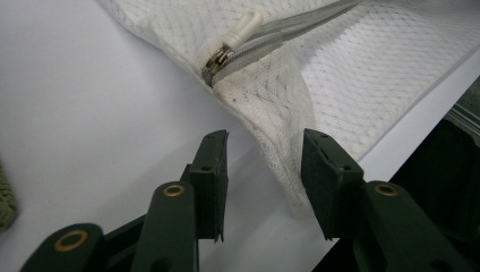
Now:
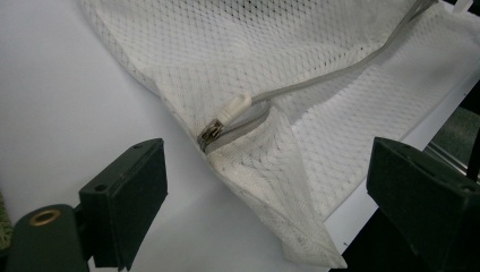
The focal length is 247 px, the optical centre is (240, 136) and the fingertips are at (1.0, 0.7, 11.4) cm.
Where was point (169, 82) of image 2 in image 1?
[166, 24]
